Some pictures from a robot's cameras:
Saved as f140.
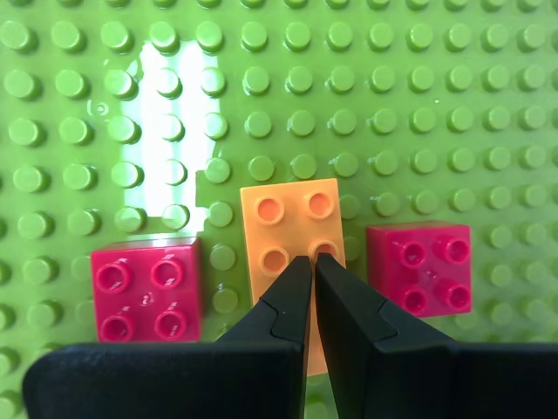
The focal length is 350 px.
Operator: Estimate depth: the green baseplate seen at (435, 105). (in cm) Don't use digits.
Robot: Twelve centimetres
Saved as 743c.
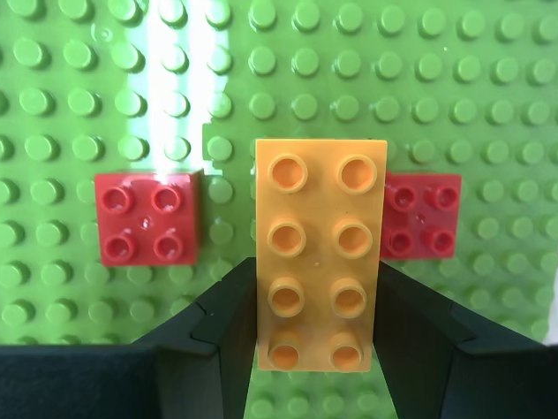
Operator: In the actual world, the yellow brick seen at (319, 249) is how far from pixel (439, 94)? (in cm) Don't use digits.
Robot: Nine centimetres
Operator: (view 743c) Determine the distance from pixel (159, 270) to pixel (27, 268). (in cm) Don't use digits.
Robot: Five centimetres
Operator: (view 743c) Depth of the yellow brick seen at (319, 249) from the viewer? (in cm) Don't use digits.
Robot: Nine centimetres
